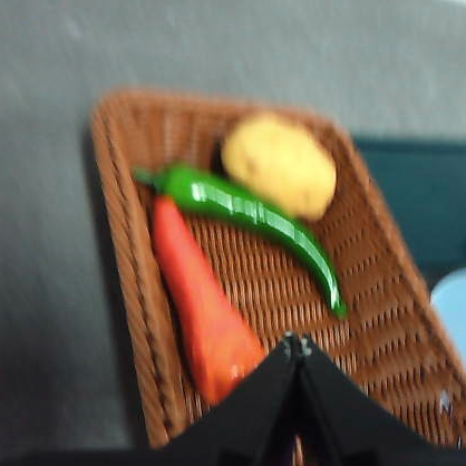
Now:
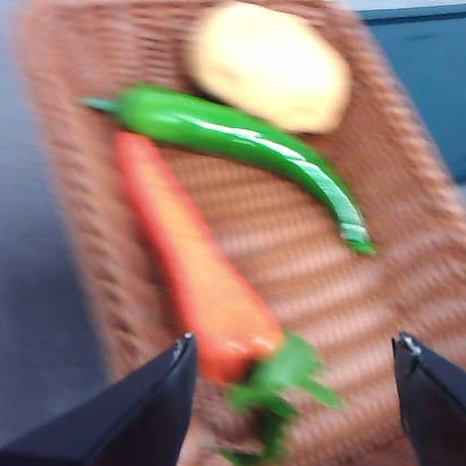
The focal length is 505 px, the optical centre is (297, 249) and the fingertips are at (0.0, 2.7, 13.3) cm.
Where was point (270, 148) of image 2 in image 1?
[273, 224]
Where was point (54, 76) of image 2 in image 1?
[119, 151]
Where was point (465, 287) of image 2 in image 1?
[421, 348]
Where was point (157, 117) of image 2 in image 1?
[187, 190]
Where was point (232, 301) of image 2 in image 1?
[230, 334]
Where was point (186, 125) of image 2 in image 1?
[210, 199]
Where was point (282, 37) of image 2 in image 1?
[292, 144]
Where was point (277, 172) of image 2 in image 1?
[275, 243]
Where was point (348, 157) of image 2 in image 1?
[332, 239]
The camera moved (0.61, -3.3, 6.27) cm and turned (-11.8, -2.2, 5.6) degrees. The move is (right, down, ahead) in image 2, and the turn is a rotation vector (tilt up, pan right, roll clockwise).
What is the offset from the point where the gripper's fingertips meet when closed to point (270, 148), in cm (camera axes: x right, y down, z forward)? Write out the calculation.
In image 1: (273, 224)
Lens distortion: small
With the camera's turn undone = (273, 224) rotated by (11.8, 2.2, -5.6) degrees = (284, 119)
Shift in y = 119 - 148 = -29 px
Pixels from centre = 119 - 249 = -130 px
Depth = (focal length × move down - pixels from centre × move ahead) / shift = (505 × (-3.3) - (-130) × 6.27) / (-29) = (-1666.5 - (-815.1)) / (-29) = -851.4 / (-29) = 29.4 cm
Right of the camera = (x - centre x) × depth / focal length = (270 - 297) × 29.4 / 505 = -1.6 cm
Down from the camera = (y - centre y) × depth / focal length = (148 - 249) × 29.4 / 505 = -5.9 cm
From the fingertips = (right, down, depth) - fingertips = (-1.6, -5.9, 29.4) - (0.0, 2.7, 13.3) = (-1.6, -8.6, 16.1) cm
Would the fingertips close on that exact spot? no
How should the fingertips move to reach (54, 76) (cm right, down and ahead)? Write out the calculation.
In image 1: (119, 151)
Lens distortion: small
With the camera's turn undone = (119, 151) rotated by (11.8, 2.2, -5.6) degrees = (116, 58)
Shift in x = 116 - 54 = 62 px
Pixels from centre = 116 - 297 = -181 px
Depth = (focal length × move right - pixels from centre × move ahead) / shift = (505 × 0.61 - (-181) × 6.27) / 62 = (308.05 - (-1134.87)) / 62 = 1442.92 / 62 = 23.3 cm
Right of the camera = (x - centre x) × depth / focal length = (54 - 297) × 23.3 / 505 = -11.2 cm
Down from the camera = (y - centre y) × depth / focal length = (76 - 249) × 23.3 / 505 = -8.0 cm
From the fingertips = (right, down, depth) - fingertips = (-11.2, -8.0, 23.3) - (0.0, 2.7, 13.3) = (-11.2, -10.7, 10.0) cm
Would the fingertips close on that exact spot? no
